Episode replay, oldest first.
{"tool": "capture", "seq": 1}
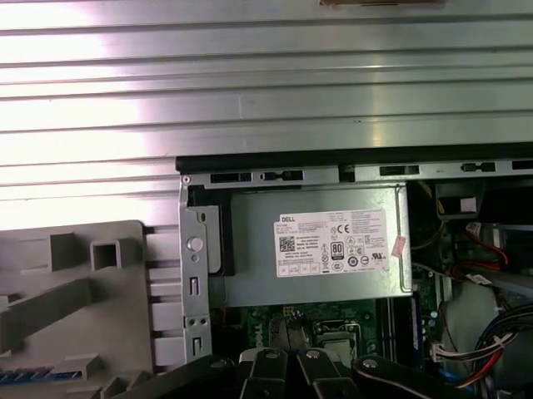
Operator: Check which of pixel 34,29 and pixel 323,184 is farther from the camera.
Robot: That's pixel 34,29.
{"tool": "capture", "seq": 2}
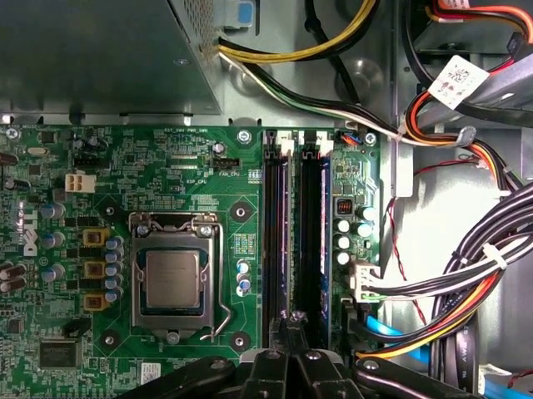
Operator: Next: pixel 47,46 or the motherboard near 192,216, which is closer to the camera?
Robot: Pixel 47,46, it seems.
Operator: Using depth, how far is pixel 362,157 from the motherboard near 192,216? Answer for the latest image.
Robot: Looks like 10.4cm.
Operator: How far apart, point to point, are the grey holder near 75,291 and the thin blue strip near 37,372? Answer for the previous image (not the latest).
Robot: Roughly 9.9cm.
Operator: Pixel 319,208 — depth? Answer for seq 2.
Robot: Somewhere near 18.0cm.
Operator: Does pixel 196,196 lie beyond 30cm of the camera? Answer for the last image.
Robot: No.
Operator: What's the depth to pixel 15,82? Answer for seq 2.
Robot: About 14.7cm.
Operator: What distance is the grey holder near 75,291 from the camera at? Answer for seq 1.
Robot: It's about 34.0cm away.
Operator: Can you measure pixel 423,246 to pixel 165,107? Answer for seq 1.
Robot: roughly 34.0cm
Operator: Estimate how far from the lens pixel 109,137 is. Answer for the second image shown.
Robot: Maybe 19.0cm.
